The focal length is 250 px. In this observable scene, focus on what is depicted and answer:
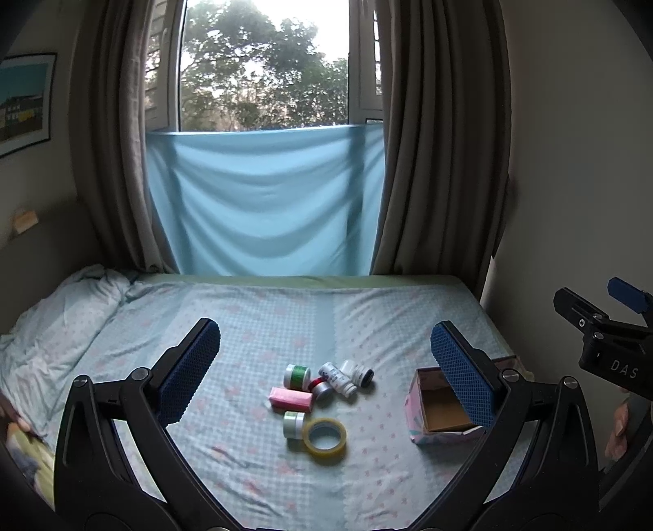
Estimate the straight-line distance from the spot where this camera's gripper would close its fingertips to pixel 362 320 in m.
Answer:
0.737

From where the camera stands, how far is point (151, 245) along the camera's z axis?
98.0cm

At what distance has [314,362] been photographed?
2.214 ft

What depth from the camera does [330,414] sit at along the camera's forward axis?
0.528m

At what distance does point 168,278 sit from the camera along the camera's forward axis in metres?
1.013

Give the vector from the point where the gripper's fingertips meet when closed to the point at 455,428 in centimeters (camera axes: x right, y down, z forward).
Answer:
(27.1, 33.5, 24.6)

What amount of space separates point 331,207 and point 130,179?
94.4cm

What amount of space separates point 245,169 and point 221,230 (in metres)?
0.338

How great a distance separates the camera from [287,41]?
0.868 metres

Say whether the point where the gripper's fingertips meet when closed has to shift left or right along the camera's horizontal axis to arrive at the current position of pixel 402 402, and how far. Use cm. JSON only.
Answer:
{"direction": "right", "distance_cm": 19.8}

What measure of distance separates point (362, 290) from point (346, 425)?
54.6cm

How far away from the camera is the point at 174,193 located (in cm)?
110.8

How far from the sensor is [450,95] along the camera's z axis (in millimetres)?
751

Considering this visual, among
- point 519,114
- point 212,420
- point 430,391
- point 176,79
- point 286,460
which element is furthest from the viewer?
point 176,79

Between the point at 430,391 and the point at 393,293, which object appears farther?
the point at 393,293

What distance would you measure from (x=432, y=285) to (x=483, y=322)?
0.279 meters

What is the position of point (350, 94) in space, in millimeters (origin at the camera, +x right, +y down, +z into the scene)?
(110, -699, 964)

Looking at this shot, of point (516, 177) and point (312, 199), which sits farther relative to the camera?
point (312, 199)

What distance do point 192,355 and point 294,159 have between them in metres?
1.087

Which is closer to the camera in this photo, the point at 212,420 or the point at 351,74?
the point at 212,420

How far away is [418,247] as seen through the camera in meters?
1.058

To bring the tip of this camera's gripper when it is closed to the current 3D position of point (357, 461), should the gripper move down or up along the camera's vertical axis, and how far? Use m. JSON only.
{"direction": "down", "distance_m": 0.427}

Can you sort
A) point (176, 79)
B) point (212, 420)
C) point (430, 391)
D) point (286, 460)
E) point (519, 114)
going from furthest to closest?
point (176, 79) → point (519, 114) → point (430, 391) → point (212, 420) → point (286, 460)

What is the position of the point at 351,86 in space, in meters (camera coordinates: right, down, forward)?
(0.113, -0.734, 0.948)

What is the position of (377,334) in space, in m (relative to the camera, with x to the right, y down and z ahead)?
(0.167, 0.267, 0.769)

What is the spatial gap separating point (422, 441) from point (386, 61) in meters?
1.225

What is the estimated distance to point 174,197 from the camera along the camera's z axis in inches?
44.01
